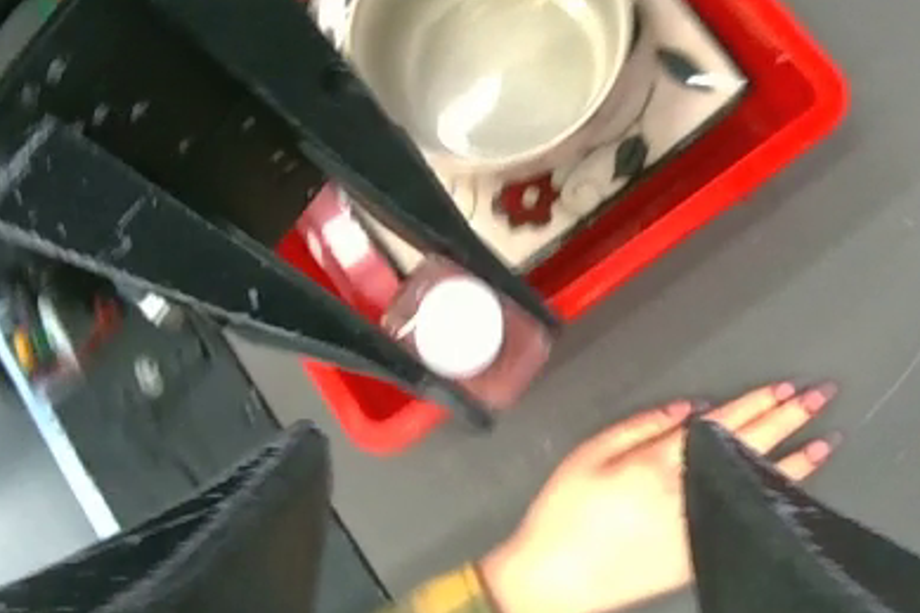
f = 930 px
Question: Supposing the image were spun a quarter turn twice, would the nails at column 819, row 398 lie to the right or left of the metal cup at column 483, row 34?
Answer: Left.

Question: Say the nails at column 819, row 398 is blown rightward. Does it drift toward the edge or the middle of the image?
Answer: The edge.

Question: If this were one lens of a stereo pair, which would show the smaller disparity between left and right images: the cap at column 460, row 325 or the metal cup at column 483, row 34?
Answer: The metal cup.

